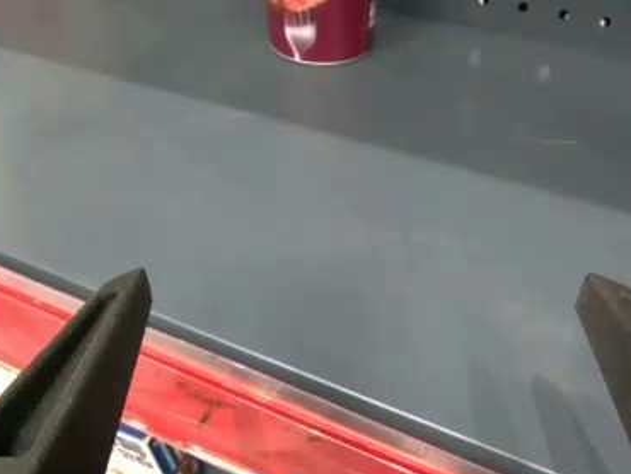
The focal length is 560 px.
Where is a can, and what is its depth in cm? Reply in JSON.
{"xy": [321, 28], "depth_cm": 30.6}
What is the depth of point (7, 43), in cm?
32.8
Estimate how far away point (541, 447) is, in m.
0.168
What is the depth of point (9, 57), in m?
0.318
